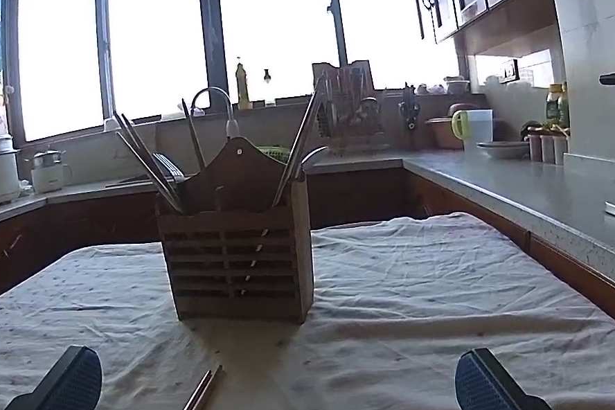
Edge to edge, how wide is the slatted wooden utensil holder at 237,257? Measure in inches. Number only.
6.0
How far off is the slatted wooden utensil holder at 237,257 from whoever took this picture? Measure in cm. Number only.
41.3
